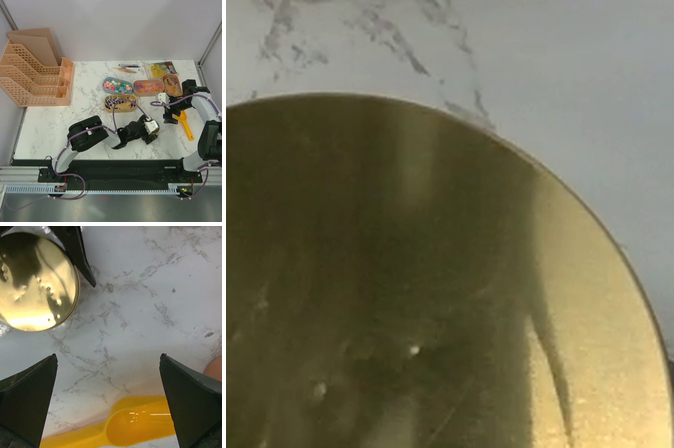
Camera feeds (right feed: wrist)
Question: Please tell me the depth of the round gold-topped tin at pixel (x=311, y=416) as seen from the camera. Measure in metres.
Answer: 0.082 metres or so.

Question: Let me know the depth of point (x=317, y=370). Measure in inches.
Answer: Point (x=317, y=370) sits about 3.3 inches away.

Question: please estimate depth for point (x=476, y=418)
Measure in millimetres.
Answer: 83 millimetres.

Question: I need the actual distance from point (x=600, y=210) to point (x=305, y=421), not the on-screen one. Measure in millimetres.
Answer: The distance is about 103 millimetres.

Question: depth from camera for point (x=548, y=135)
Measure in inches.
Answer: Around 7.0 inches.

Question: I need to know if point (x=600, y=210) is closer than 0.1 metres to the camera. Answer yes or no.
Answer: no

